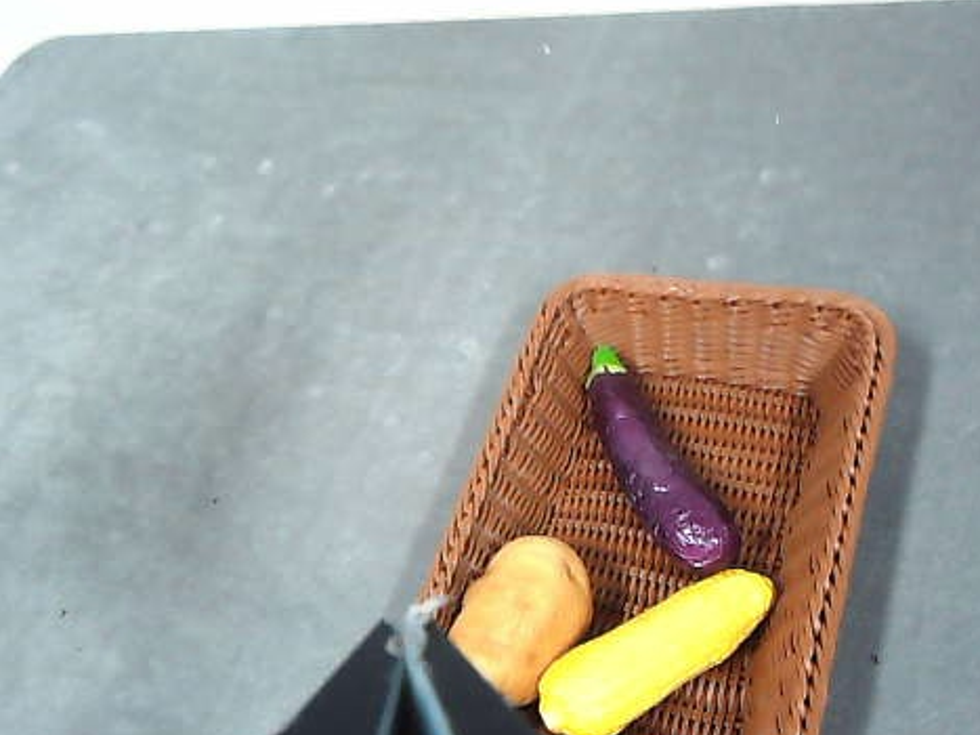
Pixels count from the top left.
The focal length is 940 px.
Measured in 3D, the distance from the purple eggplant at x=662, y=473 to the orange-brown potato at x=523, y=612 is four inches.
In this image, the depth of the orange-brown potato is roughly eighteen inches.
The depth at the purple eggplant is nineteen inches.
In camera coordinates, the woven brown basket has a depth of nineteen inches.
